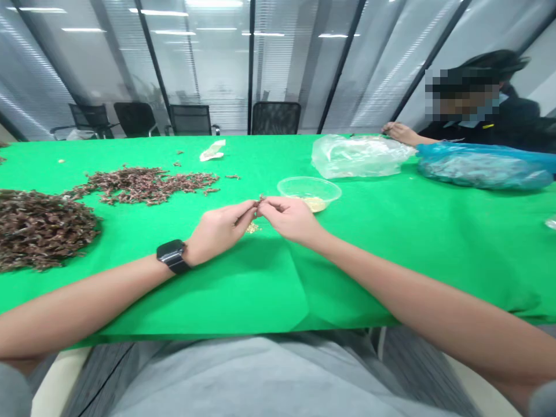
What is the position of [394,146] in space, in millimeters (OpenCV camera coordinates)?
(333, -242, 623)

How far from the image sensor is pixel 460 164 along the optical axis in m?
0.638

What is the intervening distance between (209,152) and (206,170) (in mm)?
157

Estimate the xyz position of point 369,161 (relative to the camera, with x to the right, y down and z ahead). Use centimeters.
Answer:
(26.1, -18.4, 61.0)

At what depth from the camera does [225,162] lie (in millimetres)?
690

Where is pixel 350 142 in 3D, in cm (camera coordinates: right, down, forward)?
(20.2, -25.3, 58.5)

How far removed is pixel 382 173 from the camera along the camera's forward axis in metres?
0.674

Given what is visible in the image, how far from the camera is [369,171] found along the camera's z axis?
65.3 cm

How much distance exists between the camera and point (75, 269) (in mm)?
238

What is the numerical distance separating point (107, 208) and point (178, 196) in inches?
6.92

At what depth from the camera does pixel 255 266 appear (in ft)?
0.961

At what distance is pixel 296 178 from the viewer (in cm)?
45.3

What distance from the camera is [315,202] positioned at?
0.483 meters

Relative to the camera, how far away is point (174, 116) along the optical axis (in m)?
1.885
